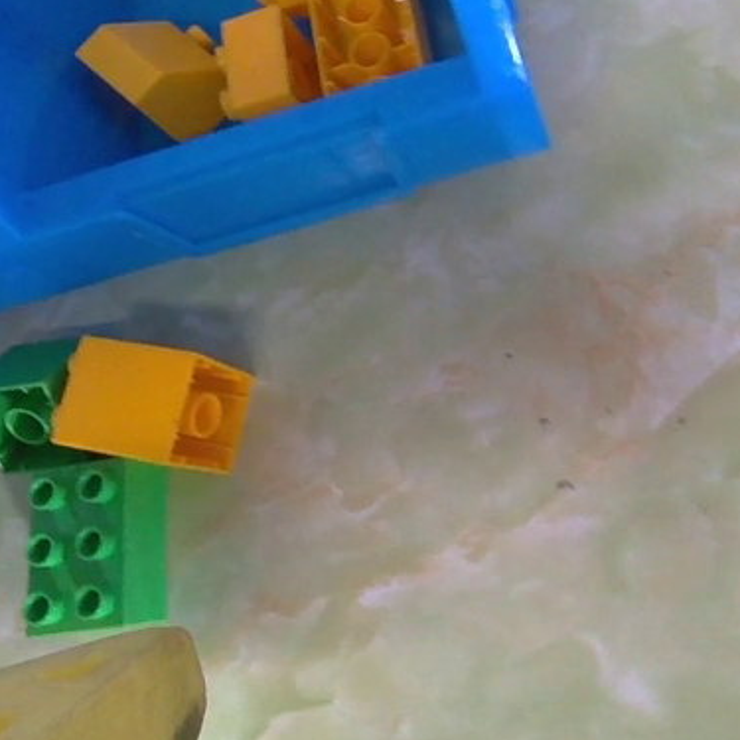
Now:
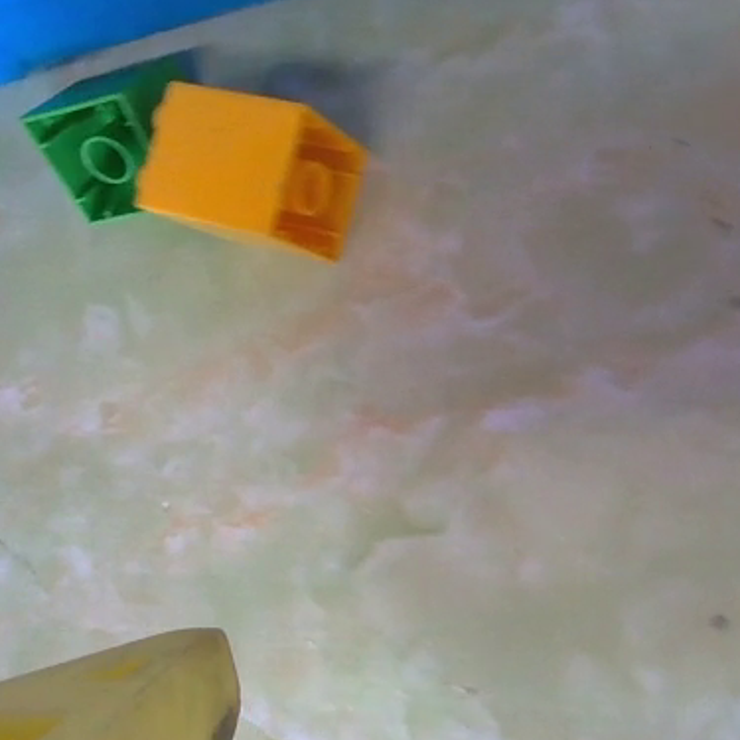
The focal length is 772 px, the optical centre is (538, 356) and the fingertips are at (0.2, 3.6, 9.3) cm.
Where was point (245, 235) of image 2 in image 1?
[147, 462]
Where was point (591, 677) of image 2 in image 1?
out of view
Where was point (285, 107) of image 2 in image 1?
[179, 354]
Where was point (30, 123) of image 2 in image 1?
out of view
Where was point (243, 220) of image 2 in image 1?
[146, 448]
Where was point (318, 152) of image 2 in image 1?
[210, 383]
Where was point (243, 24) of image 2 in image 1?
[141, 281]
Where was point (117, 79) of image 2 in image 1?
[37, 359]
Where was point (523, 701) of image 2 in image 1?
out of view
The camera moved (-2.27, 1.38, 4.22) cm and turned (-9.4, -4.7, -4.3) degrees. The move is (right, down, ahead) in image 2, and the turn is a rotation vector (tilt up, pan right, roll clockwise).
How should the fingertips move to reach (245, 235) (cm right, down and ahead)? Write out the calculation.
In image 1: (147, 462)
Lens distortion: small
With the camera's turn undone = (147, 462) rotated by (9.4, 4.7, 4.3) degrees = (224, 307)
Shift in y = 307 − 235 = 72 px
Pixels from centre = 307 − 356 = -49 px
Depth = (focal length × move down − pixels from centre × move ahead) ÷ shift = (772 × 1.38 − (-49) × 4.22) ÷ 72 = (1065.36 − (-206.78)) ÷ 72 = 1272.14 ÷ 72 = 17.7 cm
Right of the camera = (x − centre x) × depth ÷ focal length = (245 − 538) × 17.7 ÷ 772 = -6.7 cm
Down from the camera = (y − centre y) × depth ÷ focal length = (235 − 356) × 17.7 ÷ 772 = -2.8 cm
Offset = (right, down, depth) − fingertips = (-6.7, -2.8, 17.7) − (0.2, 3.6, 9.3) = (-6.9, -6.4, 8.4) cm
Would closing now pinch that exact spot? no
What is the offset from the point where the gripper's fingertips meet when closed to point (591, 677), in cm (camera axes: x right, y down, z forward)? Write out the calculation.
In image 1: out of view, so can't triangulate
Depth ≈ 17.8 cm
Right of the camera = (x − centre x) × depth ÷ focal length = (591 − 538) × 17.8 ÷ 772 = 1.2 cm
Down from the camera = (y − centre y) × depth ÷ focal length = (677 − 356) × 17.8 ÷ 772 = 7.4 cm
Offset = (right, down, depth) − fingertips = (1.2, 7.4, 17.8) − (0.2, 3.6, 9.3) = (1.0, 3.8, 8.5) cm
Would closing now pinch that exact spot? no
